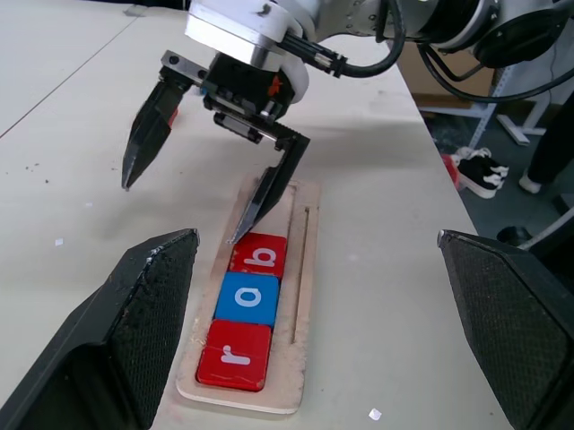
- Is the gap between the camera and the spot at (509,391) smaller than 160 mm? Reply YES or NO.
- YES
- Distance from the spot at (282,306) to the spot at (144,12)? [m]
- Close to 0.534 m.
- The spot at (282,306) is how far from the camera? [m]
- About 0.193 m from the camera.
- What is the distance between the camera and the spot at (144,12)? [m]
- Somewhere near 0.527 m.
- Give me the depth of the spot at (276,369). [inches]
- The depth is 6.6 in.
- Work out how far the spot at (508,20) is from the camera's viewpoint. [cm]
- Somewhere near 25.6 cm.
